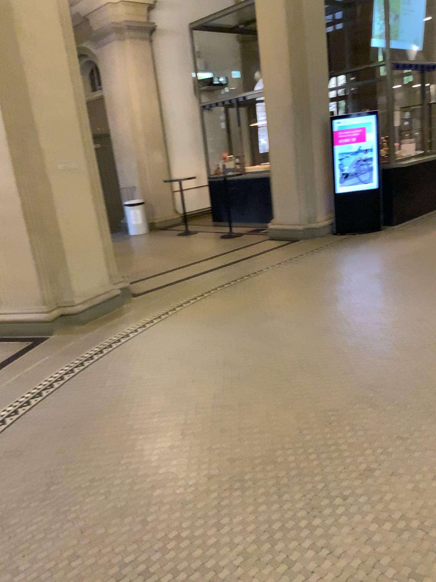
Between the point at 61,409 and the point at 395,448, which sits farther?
the point at 61,409

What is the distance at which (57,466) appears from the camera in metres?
2.66

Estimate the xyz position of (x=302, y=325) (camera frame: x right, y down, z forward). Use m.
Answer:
(0.74, 0.35, 4.20)

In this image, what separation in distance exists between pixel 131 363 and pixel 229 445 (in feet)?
4.78

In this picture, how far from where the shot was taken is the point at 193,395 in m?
3.23

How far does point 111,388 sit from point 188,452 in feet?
3.46

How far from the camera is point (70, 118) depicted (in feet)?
15.7

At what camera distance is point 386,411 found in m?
2.76

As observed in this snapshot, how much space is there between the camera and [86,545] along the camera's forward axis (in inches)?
82.0

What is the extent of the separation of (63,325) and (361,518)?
12.0 feet

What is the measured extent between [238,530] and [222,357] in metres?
1.79

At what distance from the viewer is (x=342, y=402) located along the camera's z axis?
292 centimetres

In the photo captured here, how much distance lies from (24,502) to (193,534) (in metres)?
0.91

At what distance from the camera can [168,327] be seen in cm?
455

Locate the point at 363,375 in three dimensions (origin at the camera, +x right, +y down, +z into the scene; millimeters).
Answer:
(969, 599, 3213)

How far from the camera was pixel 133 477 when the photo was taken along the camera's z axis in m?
2.47

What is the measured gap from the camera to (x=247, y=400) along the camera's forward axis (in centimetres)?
309

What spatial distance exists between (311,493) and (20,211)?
3.73 m

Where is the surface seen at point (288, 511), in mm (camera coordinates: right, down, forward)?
(312, 989, 2117)
